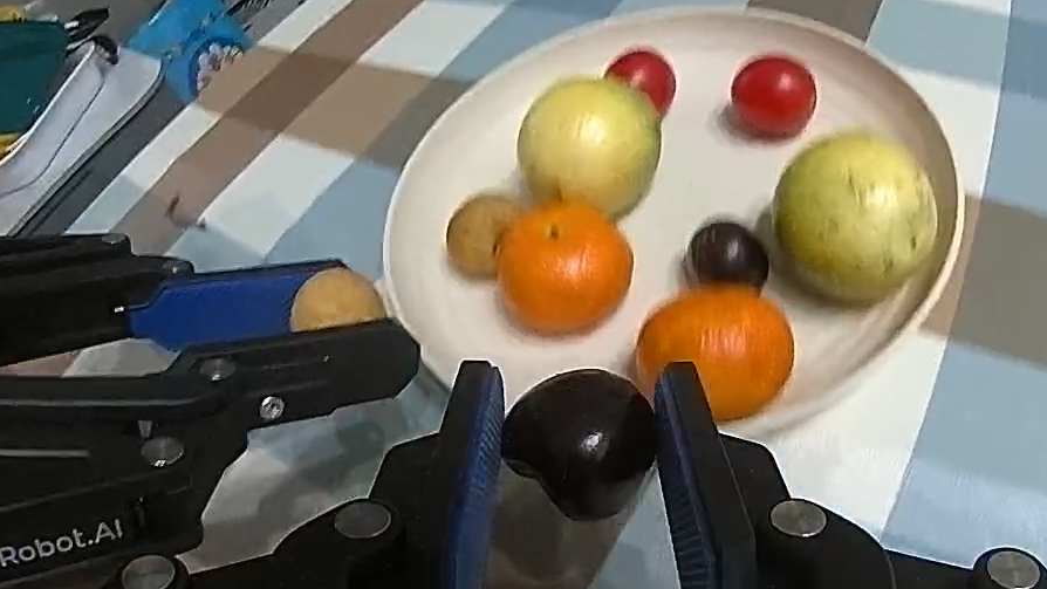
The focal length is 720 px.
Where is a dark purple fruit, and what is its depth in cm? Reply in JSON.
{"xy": [581, 440], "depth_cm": 11.6}
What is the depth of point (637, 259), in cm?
24.4
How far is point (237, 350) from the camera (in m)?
0.123
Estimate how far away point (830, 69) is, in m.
0.268
